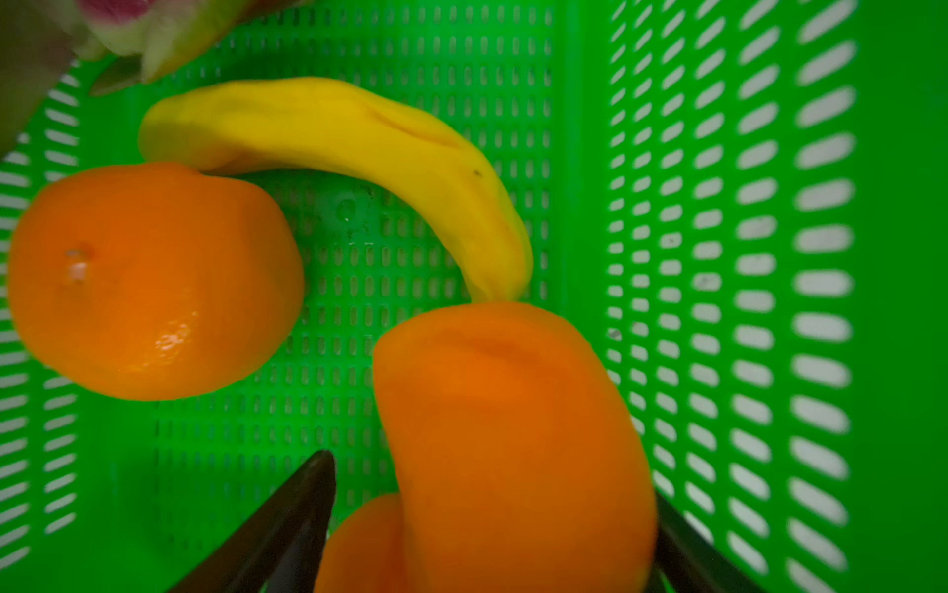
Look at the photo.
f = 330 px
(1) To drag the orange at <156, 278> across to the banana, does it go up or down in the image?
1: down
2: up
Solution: 2
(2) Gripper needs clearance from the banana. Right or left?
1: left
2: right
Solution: 2
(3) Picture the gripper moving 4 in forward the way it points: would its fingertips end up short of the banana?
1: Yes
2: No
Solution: 2
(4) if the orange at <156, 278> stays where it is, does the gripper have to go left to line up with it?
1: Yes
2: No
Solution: 1
